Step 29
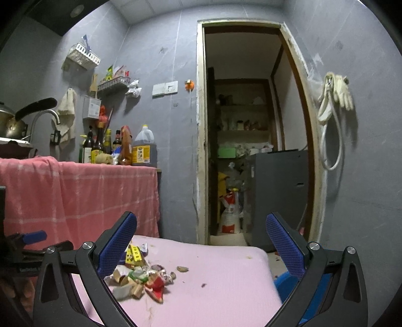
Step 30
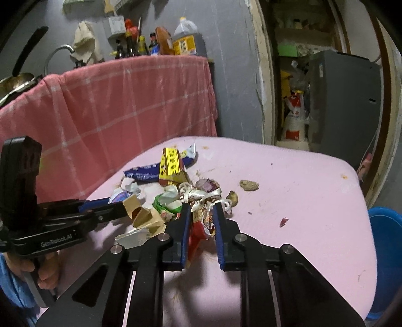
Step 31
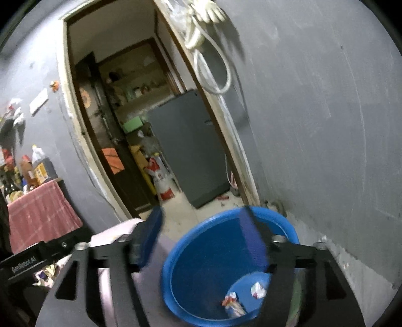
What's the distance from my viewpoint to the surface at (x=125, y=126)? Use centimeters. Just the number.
164.9
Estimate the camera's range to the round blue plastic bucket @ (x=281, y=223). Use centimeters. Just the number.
24.5
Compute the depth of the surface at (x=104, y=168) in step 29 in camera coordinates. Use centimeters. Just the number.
42.2
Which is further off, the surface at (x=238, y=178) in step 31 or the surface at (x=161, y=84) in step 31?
surface at (x=161, y=84) in step 31
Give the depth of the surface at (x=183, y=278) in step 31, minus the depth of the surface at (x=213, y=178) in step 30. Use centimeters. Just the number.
4.0
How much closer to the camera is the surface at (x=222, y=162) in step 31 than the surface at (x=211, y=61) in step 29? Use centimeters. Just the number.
46.2
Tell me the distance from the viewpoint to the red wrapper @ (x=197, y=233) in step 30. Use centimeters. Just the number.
11.6
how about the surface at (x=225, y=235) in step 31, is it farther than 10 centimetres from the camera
yes
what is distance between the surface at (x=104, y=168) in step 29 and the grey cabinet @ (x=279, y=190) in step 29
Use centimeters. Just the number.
114.7
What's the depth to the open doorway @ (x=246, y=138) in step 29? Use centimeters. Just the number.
204.5
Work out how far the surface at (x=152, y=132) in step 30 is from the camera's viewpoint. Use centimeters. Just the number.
40.3
